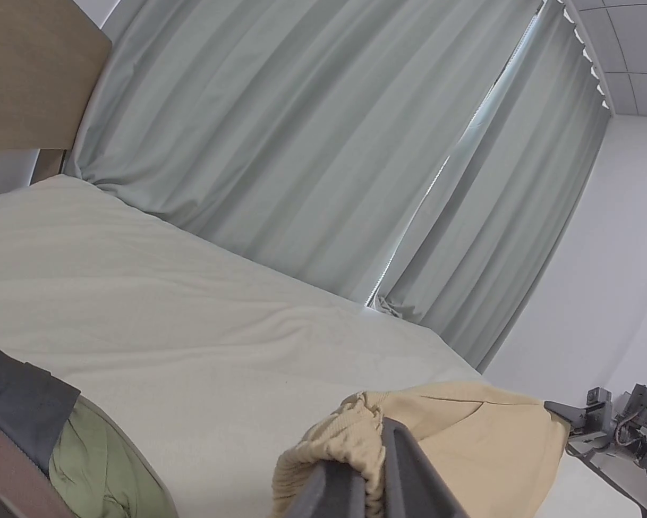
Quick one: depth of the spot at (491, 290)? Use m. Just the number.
1.65
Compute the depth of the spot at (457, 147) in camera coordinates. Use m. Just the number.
1.26
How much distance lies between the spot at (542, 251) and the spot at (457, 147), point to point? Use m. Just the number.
1.18
